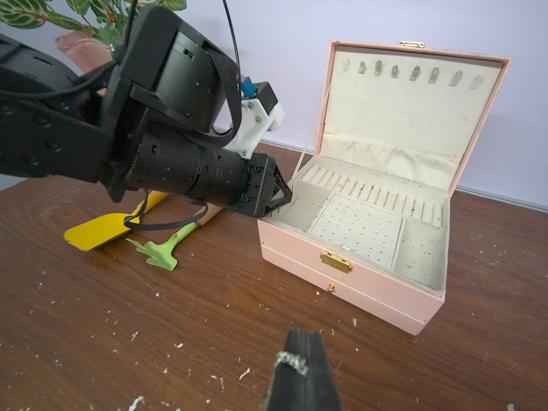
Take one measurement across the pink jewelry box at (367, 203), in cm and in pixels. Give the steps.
Actual size ≈ 34.7 cm
Edges: (341, 297), (412, 43)
Size in pixels = √((412 − 341)² + (297 − 43)²) = 264 px
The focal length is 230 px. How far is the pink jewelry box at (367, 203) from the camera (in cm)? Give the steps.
Depth = focal length × actual size / size in pixels = 230 × 34.7 / 264 = 30.2 cm
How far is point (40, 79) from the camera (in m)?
0.134
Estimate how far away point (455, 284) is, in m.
0.354
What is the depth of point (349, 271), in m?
0.280
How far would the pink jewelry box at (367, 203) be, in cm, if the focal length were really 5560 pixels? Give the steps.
Depth = focal length × actual size / size in pixels = 5560 × 34.7 / 264 = 730.8 cm
